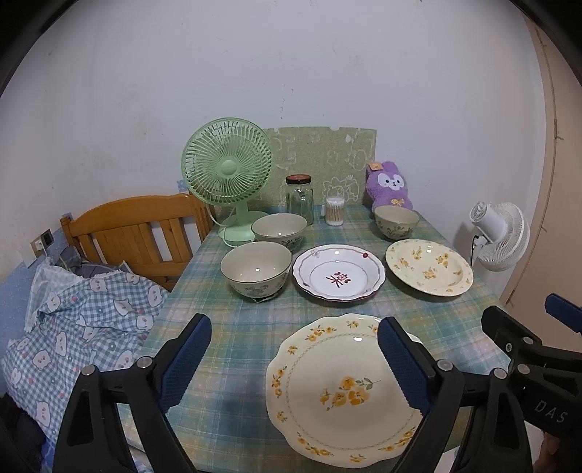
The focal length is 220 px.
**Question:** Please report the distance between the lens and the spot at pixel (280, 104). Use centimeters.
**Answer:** 56.7cm.

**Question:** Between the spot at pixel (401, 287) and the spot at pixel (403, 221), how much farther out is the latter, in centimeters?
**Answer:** 16.4cm.

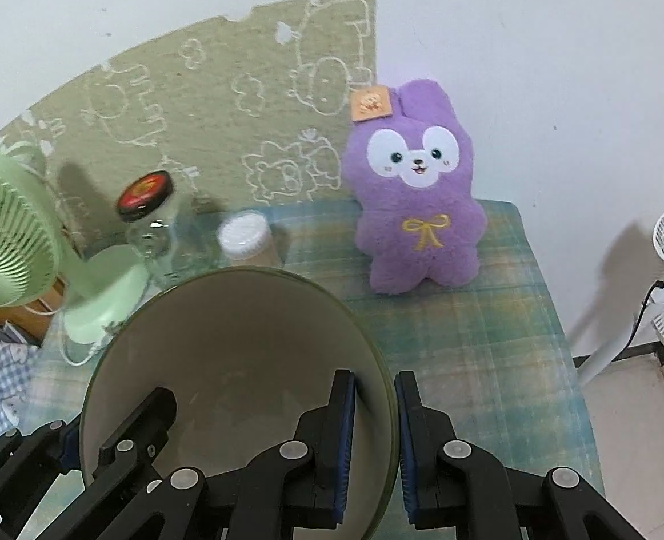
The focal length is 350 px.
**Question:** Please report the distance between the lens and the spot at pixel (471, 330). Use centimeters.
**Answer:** 32.4cm.

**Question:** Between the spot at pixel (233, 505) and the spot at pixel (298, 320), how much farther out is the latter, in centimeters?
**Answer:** 7.0cm.

